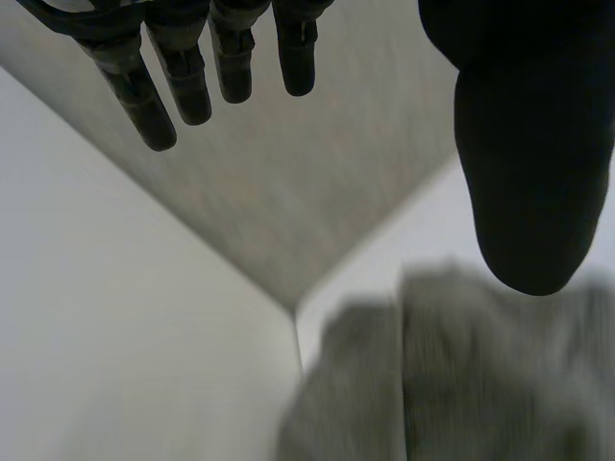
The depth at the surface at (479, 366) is 23.0cm.
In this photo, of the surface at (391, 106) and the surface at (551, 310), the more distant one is the surface at (391, 106).
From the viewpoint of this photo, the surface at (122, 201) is 49.2cm away.
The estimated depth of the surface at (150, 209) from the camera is 52.9cm.
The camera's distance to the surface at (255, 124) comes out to 55.0cm.
